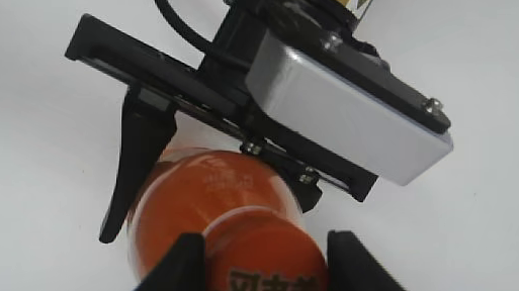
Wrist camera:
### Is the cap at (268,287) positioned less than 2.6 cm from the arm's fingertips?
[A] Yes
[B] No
A

